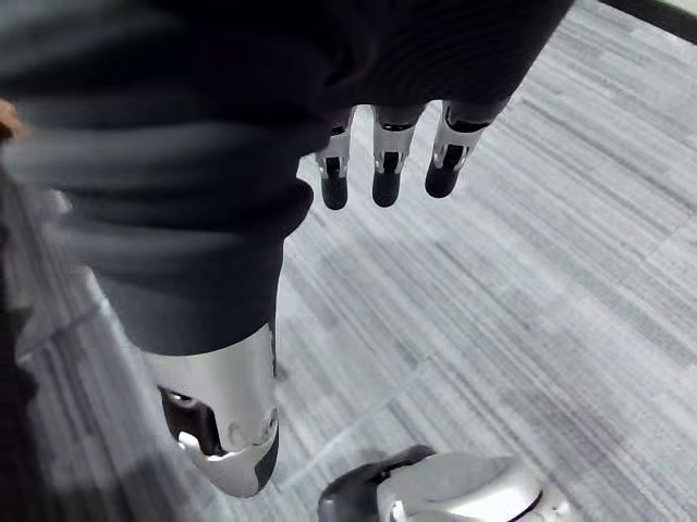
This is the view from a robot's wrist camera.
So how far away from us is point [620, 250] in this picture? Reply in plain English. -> 22.1in, roughly.
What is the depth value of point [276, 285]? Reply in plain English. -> Looks like 2.9in.
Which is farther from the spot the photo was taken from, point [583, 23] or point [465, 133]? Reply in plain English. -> The more distant is point [583, 23].
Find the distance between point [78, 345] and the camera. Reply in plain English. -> 26.0in or so.
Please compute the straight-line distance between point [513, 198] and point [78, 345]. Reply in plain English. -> Looks like 35.8in.
